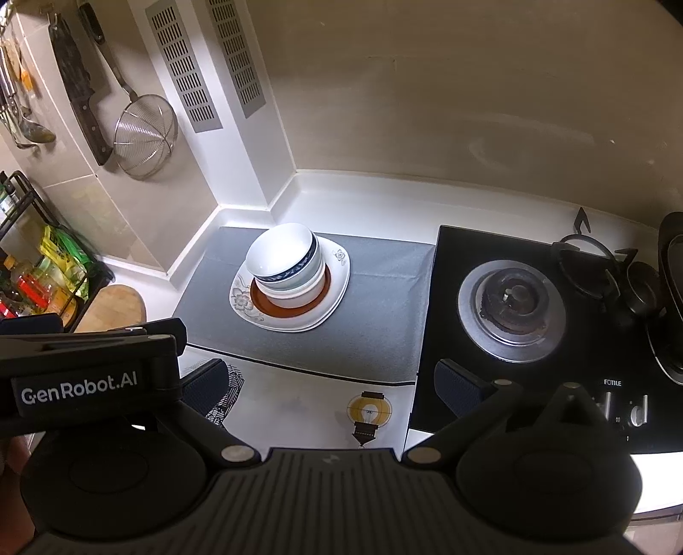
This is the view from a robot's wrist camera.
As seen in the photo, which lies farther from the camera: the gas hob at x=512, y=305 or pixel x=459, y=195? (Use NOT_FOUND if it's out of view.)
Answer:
Pixel x=459, y=195.
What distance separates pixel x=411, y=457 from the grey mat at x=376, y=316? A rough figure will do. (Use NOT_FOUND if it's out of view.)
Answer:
467 millimeters.
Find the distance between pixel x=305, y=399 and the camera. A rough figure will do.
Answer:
457 millimeters.
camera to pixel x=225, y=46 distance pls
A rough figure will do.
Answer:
431 millimeters.
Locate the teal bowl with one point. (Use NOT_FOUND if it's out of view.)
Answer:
NOT_FOUND
